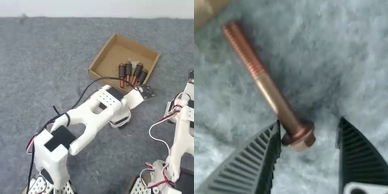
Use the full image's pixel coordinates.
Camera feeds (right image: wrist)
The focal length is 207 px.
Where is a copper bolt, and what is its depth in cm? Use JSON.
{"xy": [266, 87], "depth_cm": 10.8}
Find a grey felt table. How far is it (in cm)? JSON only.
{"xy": [385, 62], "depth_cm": 10.8}
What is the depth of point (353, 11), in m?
0.098
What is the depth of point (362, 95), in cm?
11.6
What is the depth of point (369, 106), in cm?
11.9
